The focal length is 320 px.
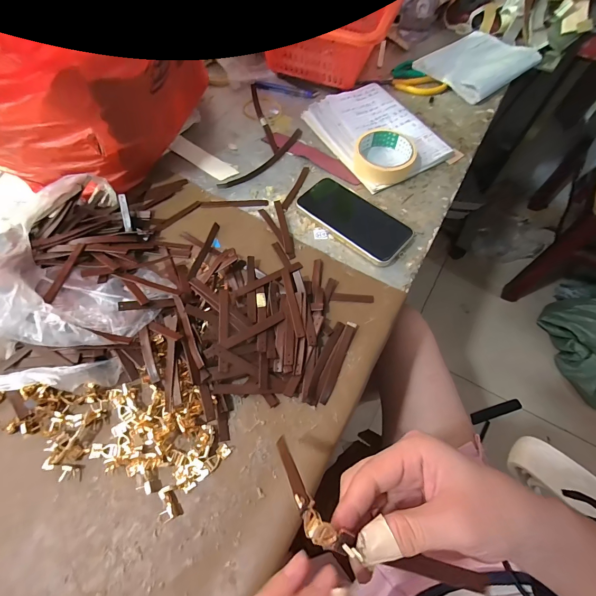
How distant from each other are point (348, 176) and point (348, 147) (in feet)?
0.19

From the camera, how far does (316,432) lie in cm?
31.6

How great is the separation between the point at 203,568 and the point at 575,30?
105.0 cm

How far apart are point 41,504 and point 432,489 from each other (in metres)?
0.34

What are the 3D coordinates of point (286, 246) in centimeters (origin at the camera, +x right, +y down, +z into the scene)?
(-1.6, -6.8, 42.1)

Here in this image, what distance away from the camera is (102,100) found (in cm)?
37.4

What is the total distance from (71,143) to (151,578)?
46.6 cm

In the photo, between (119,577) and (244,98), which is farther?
(244,98)

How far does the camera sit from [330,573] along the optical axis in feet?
0.56

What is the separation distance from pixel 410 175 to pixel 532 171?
3.877 feet

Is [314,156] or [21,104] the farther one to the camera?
[314,156]

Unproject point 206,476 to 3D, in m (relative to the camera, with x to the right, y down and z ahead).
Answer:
(-0.085, 0.166, 0.299)

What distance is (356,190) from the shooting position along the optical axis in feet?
1.57

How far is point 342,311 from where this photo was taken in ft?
1.25

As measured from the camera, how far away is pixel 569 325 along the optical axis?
1025mm

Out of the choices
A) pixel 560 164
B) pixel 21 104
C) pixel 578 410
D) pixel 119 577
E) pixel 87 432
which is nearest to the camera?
pixel 119 577

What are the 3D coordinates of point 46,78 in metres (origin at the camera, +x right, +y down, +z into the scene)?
(-0.268, -0.233, 0.341)

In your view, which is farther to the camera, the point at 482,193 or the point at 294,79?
the point at 482,193

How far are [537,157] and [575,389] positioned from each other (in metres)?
0.83

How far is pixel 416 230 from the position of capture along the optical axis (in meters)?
0.44

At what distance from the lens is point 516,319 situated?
1.16 meters

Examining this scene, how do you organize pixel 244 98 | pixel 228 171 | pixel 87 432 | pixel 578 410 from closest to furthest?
pixel 87 432, pixel 228 171, pixel 244 98, pixel 578 410

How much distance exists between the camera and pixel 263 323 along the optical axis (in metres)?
0.35
